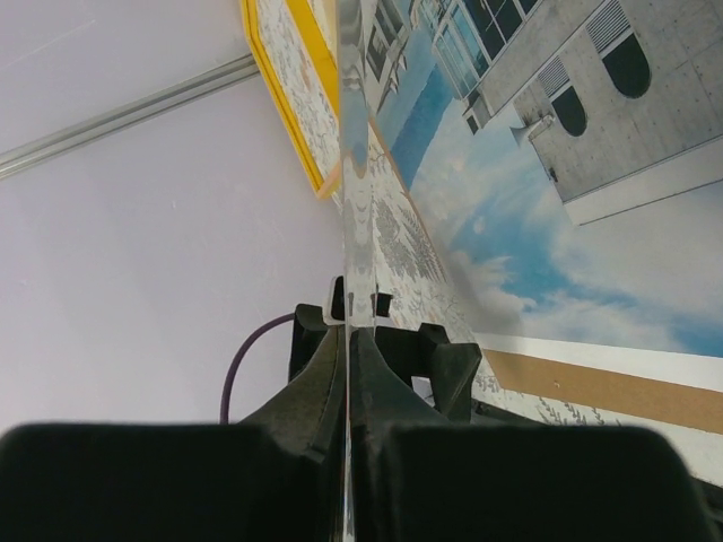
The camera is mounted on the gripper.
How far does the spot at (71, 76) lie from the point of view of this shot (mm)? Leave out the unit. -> 780
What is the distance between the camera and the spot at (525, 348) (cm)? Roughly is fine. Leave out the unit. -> 34
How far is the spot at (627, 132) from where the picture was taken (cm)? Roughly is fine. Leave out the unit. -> 17
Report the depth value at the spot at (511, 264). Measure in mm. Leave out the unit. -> 303
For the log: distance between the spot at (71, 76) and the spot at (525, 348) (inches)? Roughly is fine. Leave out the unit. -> 32
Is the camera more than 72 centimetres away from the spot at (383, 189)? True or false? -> False
